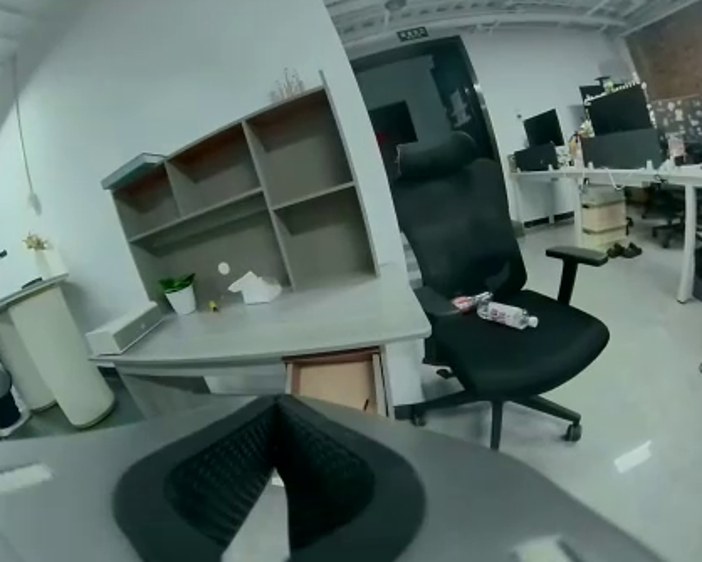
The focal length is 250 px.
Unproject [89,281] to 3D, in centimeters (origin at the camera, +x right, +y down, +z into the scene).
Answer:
(-139.7, 1.2, 92.2)

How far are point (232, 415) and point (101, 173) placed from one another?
1.363 meters

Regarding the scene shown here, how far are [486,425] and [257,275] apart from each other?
1.097m

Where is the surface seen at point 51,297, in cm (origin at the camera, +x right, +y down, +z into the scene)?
(-133.5, 9.5, 65.0)

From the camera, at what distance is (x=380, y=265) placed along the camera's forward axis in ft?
2.784

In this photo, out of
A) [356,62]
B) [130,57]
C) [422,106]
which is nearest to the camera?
[130,57]

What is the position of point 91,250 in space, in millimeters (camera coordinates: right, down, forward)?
(-1303, -152, 864)

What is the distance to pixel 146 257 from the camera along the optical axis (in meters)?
0.814

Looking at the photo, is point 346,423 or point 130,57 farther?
point 130,57

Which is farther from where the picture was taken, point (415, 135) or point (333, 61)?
point (415, 135)

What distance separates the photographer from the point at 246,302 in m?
0.767

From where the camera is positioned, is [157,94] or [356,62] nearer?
[157,94]

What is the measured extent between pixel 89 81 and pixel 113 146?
42.3cm

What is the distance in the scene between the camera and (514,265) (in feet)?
3.408

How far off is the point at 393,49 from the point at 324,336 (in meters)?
3.782

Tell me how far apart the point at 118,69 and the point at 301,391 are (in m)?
1.446

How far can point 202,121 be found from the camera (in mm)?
700

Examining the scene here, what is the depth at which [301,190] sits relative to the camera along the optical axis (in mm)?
790

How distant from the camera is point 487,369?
66.2 cm

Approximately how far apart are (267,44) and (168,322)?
1.030 metres

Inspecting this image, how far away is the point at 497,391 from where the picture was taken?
24.68 inches

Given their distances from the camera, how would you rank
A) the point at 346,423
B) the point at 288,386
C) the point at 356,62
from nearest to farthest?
the point at 346,423
the point at 288,386
the point at 356,62

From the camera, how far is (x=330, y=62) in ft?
2.141
